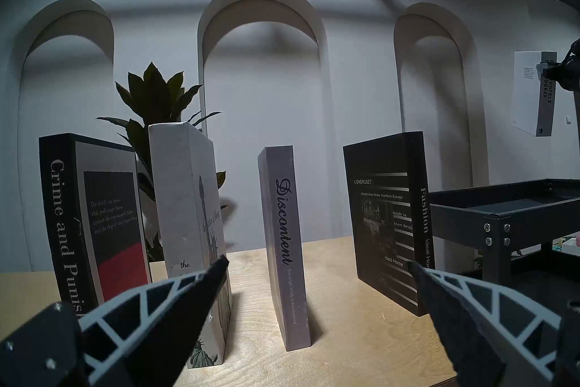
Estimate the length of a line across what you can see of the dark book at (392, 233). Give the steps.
Actual size ~ 24.7 cm
Opposite edges: (382, 137), (401, 305)
Size in pixels = sqrt((401 - 382)**2 + (305 - 137)**2) = 169 px
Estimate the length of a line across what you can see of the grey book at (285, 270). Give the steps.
Actual size ~ 23.8 cm
Opposite edges: (274, 146), (293, 349)
Size in pixels = sqrt((293 - 274)**2 + (349 - 146)**2) = 204 px
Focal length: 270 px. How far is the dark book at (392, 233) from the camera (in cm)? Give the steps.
Distance = focal length * actual size / size in pixels = 270 * 24.7 / 169 = 39.5 cm
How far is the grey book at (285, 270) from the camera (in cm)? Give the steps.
Distance = focal length * actual size / size in pixels = 270 * 23.8 / 204 = 31.5 cm
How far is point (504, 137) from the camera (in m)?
2.13
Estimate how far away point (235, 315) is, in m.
0.41
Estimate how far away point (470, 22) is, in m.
2.02
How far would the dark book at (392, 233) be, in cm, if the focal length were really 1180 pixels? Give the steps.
Distance = focal length * actual size / size in pixels = 1180 * 24.7 / 169 = 172.5 cm
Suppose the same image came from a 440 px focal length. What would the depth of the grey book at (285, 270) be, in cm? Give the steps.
Distance = focal length * actual size / size in pixels = 440 * 23.8 / 204 = 51.3 cm
